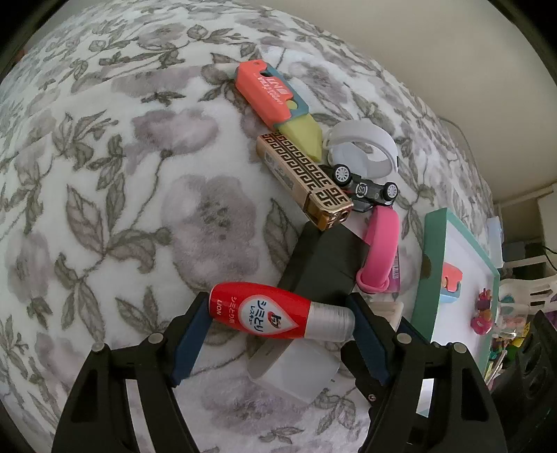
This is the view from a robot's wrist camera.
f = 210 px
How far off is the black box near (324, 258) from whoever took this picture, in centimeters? 11.8 cm.
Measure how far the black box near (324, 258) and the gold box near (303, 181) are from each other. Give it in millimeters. 44 mm.
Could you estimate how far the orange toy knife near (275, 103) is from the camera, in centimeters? 13.4 cm.
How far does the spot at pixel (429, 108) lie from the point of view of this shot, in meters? 0.275 m.
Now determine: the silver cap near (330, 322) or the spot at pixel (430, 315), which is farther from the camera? The spot at pixel (430, 315).
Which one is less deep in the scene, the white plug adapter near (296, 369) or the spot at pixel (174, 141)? The white plug adapter near (296, 369).
